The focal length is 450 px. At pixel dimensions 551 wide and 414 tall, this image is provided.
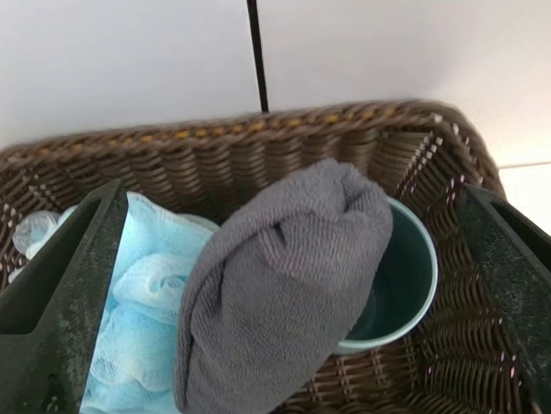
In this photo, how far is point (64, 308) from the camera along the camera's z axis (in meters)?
0.078

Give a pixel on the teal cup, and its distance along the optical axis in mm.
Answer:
(406, 272), 228 mm

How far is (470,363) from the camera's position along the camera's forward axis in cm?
24.2

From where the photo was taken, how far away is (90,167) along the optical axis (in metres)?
0.260

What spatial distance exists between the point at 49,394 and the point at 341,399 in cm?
24.6

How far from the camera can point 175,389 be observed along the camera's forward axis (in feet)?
0.581

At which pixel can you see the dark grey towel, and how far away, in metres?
[275,292], 0.145 metres

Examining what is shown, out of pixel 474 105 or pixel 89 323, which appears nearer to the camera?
pixel 89 323

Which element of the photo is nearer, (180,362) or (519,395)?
(180,362)

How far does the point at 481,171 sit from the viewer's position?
23.3 centimetres

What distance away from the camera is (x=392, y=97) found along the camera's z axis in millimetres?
253

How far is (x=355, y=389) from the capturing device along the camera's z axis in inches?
11.26

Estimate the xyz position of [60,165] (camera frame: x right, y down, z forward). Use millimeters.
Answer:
(-127, -25, 257)

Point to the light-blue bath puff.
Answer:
[138,306]

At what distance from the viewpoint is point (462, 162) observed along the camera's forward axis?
0.239 meters

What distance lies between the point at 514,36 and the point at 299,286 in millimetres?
169

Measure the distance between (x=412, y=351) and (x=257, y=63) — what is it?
0.677 feet

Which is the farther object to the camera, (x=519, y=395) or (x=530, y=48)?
(x=530, y=48)

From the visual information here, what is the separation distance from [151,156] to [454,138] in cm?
17.0

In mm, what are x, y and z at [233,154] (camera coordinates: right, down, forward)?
(-25, -31, 261)
